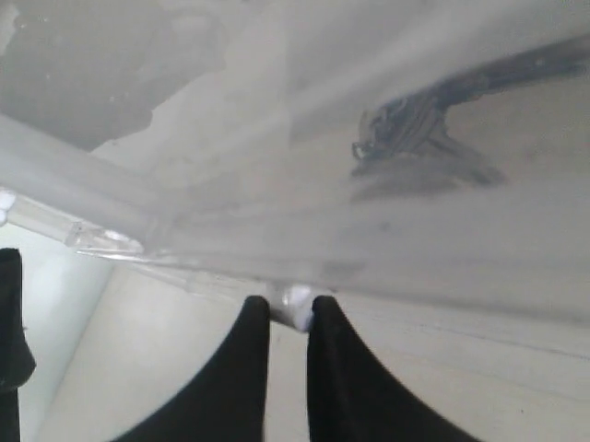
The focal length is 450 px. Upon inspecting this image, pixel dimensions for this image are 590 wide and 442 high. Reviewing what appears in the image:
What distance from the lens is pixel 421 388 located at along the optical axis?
0.633 ft

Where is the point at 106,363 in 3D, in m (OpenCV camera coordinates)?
(-0.242, 0.209, 0.594)

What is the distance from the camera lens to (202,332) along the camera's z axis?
1.286 feet

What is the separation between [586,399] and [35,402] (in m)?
0.863

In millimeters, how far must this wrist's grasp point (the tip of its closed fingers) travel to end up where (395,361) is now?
104

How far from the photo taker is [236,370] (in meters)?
0.079

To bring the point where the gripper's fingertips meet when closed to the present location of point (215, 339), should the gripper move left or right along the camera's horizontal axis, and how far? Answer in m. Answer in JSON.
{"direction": "left", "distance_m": 0.063}

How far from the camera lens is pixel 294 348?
0.276 metres

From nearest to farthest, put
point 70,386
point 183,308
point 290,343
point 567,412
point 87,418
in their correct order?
point 567,412, point 290,343, point 183,308, point 87,418, point 70,386

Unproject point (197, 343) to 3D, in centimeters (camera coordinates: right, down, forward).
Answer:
(-8.2, 12.1, 39.1)

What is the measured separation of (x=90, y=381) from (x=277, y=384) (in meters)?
0.453

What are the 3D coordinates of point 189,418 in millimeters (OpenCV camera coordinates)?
(-14, 30, 64)

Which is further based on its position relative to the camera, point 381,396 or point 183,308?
point 183,308

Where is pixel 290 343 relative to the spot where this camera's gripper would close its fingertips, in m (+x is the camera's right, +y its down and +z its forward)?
(-0.001, 0.055, 0.161)

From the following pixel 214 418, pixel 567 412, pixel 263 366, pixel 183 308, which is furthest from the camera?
pixel 183 308

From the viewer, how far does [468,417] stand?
17.0cm

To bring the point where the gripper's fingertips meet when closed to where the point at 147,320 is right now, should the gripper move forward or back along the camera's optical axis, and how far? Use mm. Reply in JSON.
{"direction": "forward", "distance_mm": 405}

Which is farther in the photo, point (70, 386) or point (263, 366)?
point (70, 386)

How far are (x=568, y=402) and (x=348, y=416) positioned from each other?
11.9cm

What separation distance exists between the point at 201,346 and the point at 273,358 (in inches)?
4.51

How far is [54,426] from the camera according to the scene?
67.5cm

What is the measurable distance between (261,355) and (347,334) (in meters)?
0.018

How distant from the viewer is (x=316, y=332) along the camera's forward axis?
9.8 cm

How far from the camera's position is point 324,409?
0.087 metres

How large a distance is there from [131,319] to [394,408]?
577mm

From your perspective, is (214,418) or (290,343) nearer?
(214,418)

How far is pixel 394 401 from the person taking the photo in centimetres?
7.0
